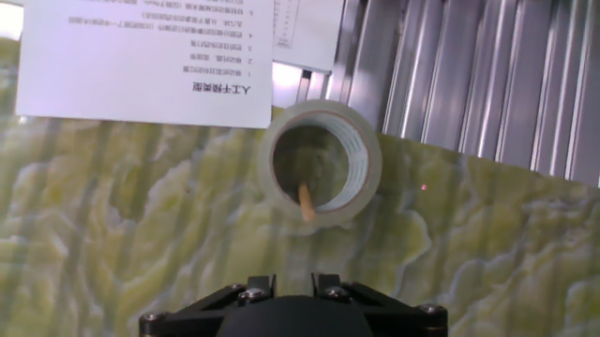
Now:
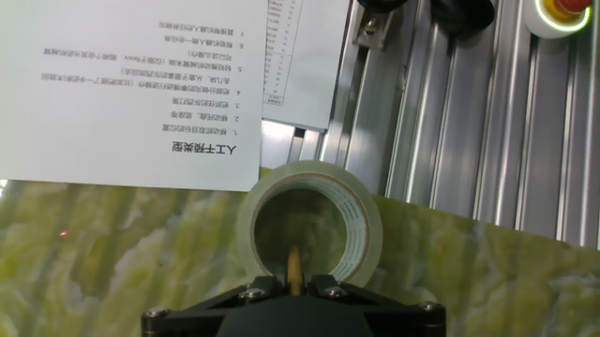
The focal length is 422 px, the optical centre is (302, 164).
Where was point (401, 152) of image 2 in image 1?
[398, 92]
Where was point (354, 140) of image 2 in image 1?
[356, 81]
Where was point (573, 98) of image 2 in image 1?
[553, 41]
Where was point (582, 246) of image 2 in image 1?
[552, 175]
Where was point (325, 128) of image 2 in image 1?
[330, 70]
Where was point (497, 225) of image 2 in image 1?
[479, 157]
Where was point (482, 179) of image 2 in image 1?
[468, 116]
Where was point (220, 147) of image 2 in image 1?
[236, 87]
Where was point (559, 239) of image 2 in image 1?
[532, 169]
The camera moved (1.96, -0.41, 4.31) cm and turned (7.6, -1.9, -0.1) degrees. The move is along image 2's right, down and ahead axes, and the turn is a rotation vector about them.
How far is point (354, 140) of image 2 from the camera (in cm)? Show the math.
Same point in image 1: (356, 81)
Lens distortion: small
Without the rotation = (356, 81) rotated by (-7.6, 1.9, 0.1) degrees = (369, 138)
Shift in x = 369 - 354 = 15 px
Pixels from centre = 369 - 302 = 67 px
Depth = (focal length * move right - pixels from centre * move ahead) / shift = (422 * 1.96 - 67 * 4.31) / 15 = (827.12 - 288.77) / 15 = 538.35 / 15 = 35.9 cm
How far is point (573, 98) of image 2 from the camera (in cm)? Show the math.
Same point in image 1: (553, 41)
Lens distortion: small
Without the rotation = (553, 41) rotated by (-7.6, 1.9, 0.1) degrees = (565, 98)
Shift in x = 565 - 573 = -8 px, too small to triangulate
Depth by eye ~ 39.7 cm
